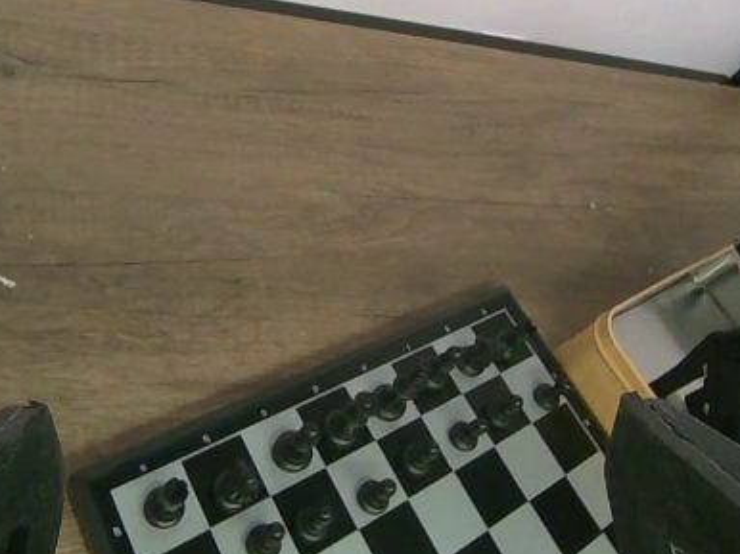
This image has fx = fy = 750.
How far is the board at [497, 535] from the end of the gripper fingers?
My estimate: 0.325m.
